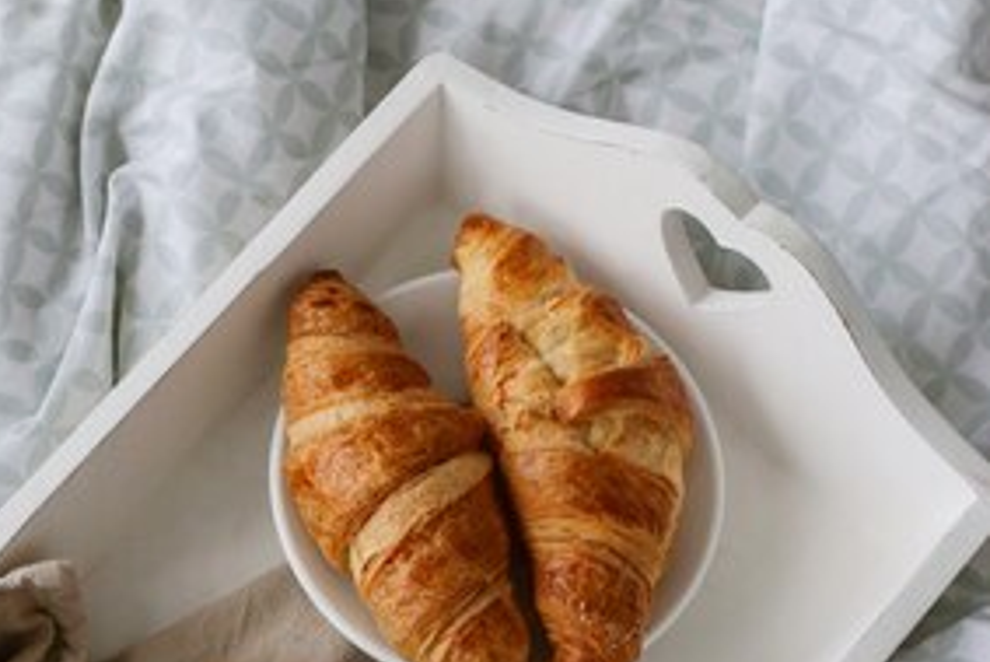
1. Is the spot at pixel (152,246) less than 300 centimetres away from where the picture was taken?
Yes
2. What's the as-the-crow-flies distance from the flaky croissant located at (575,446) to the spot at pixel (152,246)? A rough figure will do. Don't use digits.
Nineteen centimetres
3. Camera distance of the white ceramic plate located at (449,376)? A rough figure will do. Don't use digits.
One hundred nineteen centimetres
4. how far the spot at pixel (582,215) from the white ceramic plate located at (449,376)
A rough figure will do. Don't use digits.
Seven centimetres
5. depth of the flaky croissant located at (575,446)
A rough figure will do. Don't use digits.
One hundred eleven centimetres
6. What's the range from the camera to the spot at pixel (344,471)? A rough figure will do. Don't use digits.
One hundred eleven centimetres
